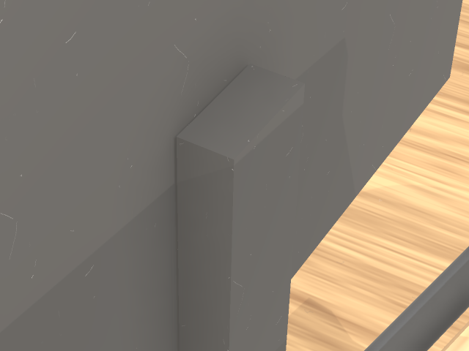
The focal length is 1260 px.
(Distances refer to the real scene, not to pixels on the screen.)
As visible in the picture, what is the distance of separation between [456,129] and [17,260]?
575 mm

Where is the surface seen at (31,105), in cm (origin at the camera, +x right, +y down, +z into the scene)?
(-6.1, -2.1, 37.7)

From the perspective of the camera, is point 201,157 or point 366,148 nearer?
point 201,157

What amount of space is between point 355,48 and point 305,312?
223mm

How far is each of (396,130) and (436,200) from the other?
14.7 centimetres

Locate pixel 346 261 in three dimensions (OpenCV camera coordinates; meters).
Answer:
(0.073, 0.056, 0.818)

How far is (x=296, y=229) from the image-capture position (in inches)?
24.98

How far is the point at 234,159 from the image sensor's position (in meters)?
0.460

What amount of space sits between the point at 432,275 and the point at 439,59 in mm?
145

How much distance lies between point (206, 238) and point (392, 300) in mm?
322

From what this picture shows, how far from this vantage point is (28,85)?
37.2 cm

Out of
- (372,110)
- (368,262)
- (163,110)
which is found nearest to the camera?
(163,110)

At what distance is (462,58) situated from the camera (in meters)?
0.991

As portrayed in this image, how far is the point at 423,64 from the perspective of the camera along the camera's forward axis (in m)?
0.732

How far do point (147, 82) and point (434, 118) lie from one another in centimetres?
52.8

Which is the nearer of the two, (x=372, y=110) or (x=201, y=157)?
(x=201, y=157)

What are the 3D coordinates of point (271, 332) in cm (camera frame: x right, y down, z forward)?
(1.7, 7.2, 57.1)

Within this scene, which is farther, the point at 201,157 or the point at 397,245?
the point at 397,245

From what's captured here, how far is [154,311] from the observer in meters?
0.513

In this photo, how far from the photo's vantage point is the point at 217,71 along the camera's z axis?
48.4 cm

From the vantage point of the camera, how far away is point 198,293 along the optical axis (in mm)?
518

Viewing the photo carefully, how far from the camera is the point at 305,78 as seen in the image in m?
0.571

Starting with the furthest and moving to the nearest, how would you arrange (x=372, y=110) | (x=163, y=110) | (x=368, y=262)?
(x=368, y=262), (x=372, y=110), (x=163, y=110)
